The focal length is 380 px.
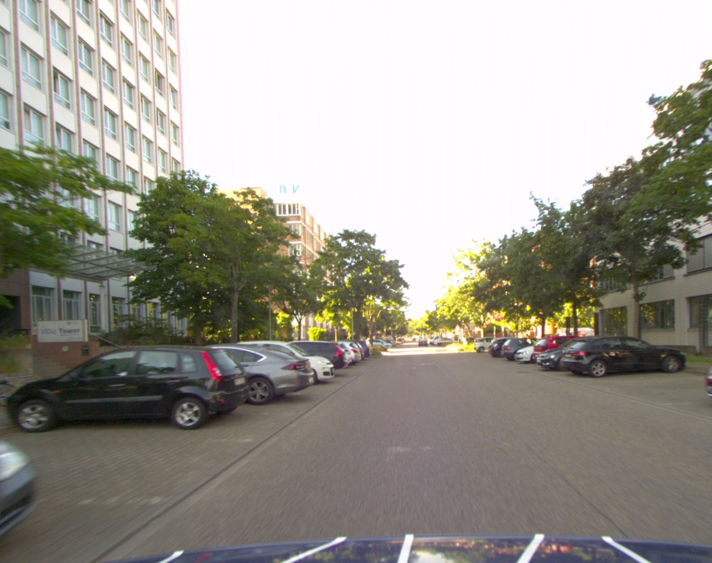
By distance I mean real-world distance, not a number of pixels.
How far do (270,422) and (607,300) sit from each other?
112 feet

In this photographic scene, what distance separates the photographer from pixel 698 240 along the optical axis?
1730 centimetres

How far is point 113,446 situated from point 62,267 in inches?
228

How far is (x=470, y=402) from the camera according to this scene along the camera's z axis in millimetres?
8946

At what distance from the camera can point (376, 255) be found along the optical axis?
3394 centimetres

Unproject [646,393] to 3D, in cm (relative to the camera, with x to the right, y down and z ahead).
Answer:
(778, 291, 895)

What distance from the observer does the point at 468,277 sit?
136 feet

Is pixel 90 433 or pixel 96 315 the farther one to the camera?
pixel 96 315

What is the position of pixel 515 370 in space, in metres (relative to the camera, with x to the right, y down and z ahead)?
(7.49, 4.10, 16.69)

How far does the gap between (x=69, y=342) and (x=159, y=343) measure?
4301mm

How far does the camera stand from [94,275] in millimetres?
22603

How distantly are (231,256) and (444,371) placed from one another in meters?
13.0

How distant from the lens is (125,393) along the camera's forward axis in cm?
690

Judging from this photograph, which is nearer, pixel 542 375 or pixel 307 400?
pixel 307 400

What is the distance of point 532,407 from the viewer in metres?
7.92

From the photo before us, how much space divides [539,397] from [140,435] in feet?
28.9

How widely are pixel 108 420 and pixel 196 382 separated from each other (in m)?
1.54

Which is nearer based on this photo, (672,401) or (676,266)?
(672,401)

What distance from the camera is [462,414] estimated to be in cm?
765

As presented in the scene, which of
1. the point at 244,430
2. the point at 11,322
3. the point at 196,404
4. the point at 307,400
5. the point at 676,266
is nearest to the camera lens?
the point at 196,404

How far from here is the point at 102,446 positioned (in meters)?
6.48

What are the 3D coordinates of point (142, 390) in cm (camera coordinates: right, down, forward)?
(-355, 188, 691)

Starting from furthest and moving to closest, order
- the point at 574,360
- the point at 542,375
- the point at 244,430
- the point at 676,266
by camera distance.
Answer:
the point at 676,266
the point at 542,375
the point at 574,360
the point at 244,430
